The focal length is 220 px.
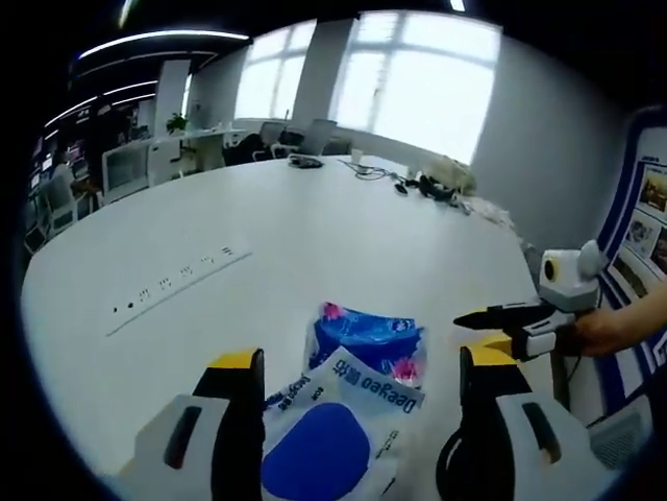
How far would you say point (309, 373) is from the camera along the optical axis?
19.4 centimetres

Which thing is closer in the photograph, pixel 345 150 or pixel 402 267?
pixel 402 267

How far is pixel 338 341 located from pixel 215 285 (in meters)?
0.195

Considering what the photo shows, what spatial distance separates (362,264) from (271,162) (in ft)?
2.618

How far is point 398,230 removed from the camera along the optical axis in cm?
55.1

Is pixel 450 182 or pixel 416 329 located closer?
pixel 416 329

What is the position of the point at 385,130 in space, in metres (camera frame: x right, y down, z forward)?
(0.320, -1.346, 2.073)

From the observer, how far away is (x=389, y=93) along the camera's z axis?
1.861 metres

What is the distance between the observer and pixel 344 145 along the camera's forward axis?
218.8 cm

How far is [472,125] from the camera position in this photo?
161.2cm

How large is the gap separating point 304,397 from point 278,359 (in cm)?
5.6

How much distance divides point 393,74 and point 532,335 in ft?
8.435

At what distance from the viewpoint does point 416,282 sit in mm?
381

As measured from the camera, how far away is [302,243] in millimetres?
406

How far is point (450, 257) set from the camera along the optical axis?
490mm

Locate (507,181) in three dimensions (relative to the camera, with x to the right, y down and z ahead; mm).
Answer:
(1422, -711, 1622)

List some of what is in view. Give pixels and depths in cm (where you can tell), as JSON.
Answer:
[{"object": "white table", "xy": [261, 230], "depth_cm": 41.4}, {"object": "poster board", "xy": [651, 224]}]

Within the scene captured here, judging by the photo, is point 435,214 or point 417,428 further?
point 435,214
